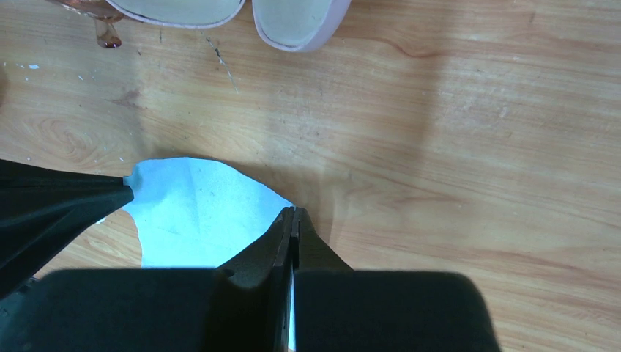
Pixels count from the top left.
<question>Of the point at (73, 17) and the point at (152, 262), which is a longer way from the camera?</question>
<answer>The point at (152, 262)</answer>
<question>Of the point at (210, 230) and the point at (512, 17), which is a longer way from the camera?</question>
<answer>The point at (210, 230)</answer>
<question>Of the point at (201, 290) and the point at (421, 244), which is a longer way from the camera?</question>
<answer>The point at (421, 244)</answer>
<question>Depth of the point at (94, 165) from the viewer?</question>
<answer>About 219 mm</answer>
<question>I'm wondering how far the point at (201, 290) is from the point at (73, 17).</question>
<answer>About 214 mm</answer>
